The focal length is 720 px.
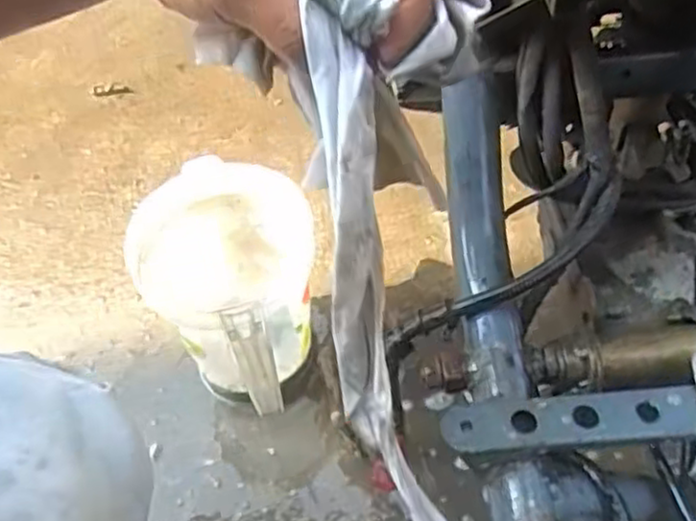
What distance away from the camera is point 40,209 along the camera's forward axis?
85.8cm

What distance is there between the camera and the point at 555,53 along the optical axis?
440 mm

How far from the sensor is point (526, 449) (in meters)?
0.40

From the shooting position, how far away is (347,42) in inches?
11.33

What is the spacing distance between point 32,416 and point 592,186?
35.3cm

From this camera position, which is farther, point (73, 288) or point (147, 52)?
point (147, 52)

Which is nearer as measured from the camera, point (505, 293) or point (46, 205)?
point (505, 293)

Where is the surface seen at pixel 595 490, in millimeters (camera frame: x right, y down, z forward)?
(146, 136, 425)

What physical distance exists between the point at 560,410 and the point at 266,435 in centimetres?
34.1

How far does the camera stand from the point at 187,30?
99.9 cm

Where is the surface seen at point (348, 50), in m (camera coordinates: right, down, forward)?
(0.000, -0.085, 0.289)

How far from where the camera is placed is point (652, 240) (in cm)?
53.6

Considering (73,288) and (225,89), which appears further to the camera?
(225,89)

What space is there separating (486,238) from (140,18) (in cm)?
74.0

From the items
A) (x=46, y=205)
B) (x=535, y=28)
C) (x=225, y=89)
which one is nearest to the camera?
(x=535, y=28)

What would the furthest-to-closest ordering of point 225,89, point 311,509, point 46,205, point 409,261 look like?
point 225,89, point 46,205, point 409,261, point 311,509

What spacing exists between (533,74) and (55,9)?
0.28m

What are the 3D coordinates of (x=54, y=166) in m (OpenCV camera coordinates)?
(-0.368, -0.118, 0.906)

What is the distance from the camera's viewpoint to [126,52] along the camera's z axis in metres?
1.02

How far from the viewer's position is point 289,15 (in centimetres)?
27.1

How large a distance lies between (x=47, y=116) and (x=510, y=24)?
709mm

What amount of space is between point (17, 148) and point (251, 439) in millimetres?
522

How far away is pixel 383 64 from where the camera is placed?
0.29 metres
